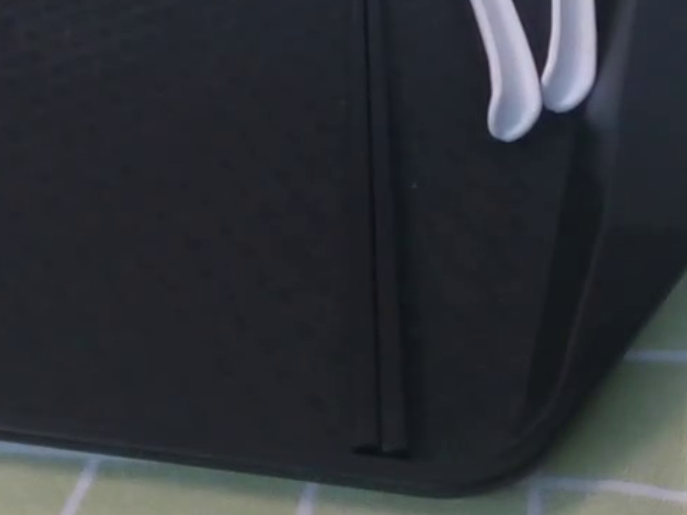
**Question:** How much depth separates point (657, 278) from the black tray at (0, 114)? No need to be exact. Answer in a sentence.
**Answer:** From the viewpoint, the black tray at (0, 114) is farther than point (657, 278) by approximately 10 centimetres.

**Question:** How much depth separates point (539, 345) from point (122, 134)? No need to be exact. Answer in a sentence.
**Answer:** From the viewpoint, point (122, 134) is farther than point (539, 345) by approximately 7 centimetres.

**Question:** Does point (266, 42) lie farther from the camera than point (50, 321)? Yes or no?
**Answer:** Yes

